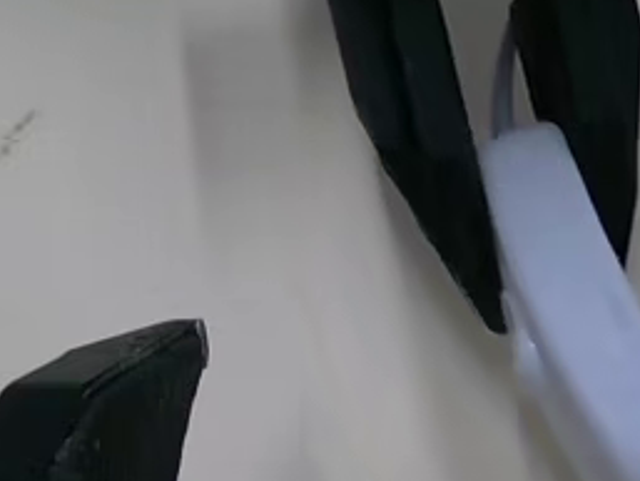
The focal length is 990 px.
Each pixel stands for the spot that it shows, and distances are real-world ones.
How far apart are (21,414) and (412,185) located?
2.98 inches

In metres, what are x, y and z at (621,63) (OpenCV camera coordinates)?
(0.045, -0.026, 0.143)

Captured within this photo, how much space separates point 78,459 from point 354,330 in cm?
11.1

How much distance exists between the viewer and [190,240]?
192 mm

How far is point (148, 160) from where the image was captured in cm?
20.0

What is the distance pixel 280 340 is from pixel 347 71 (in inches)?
2.28

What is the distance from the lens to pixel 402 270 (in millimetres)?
188

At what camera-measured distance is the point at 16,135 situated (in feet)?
0.67

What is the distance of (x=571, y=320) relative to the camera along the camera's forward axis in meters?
0.12

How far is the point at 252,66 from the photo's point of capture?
21.0 centimetres

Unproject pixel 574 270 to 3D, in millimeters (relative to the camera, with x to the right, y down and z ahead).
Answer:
(33, 4, 125)

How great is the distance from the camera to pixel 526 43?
162 mm

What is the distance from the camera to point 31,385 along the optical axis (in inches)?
3.21

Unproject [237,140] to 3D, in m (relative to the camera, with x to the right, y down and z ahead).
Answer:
(-0.016, -0.020, 0.202)

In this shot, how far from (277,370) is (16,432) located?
0.347 feet

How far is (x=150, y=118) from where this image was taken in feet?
0.67

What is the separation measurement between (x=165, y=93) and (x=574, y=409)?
0.12 m
